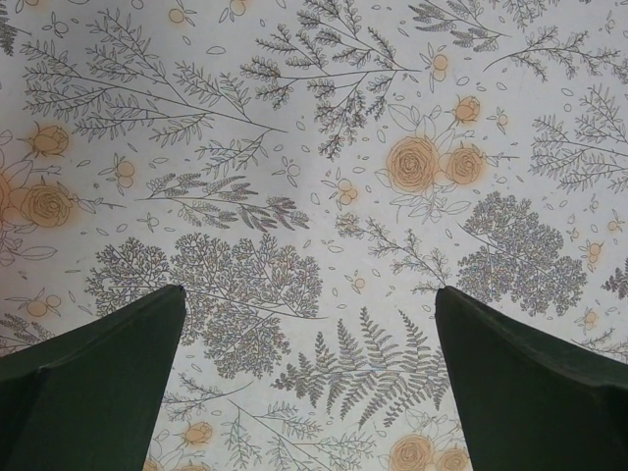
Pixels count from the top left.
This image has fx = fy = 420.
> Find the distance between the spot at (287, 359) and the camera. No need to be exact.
about 12 inches
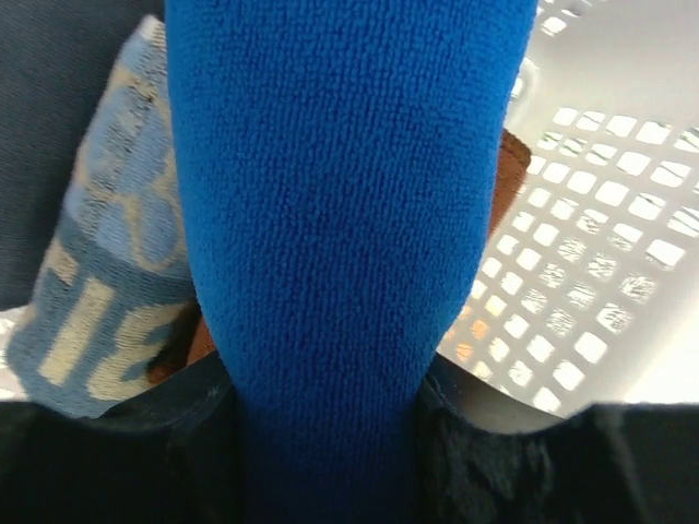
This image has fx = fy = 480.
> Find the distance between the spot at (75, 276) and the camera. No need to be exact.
about 6 inches
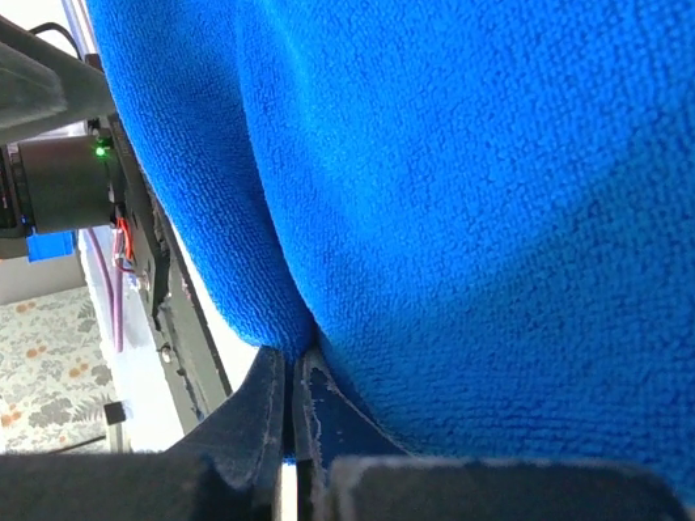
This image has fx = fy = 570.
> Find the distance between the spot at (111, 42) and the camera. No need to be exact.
about 6 inches
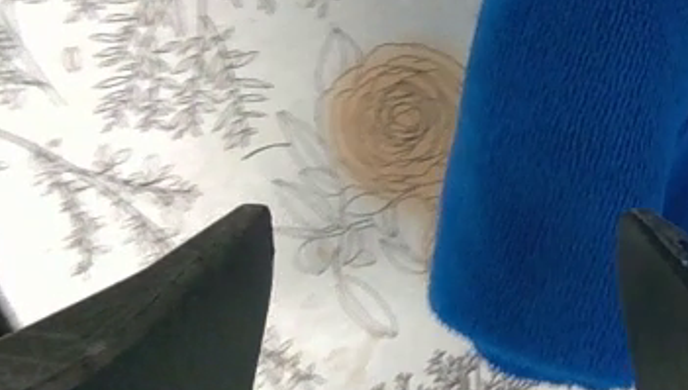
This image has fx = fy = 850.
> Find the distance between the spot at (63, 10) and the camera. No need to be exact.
about 8 inches
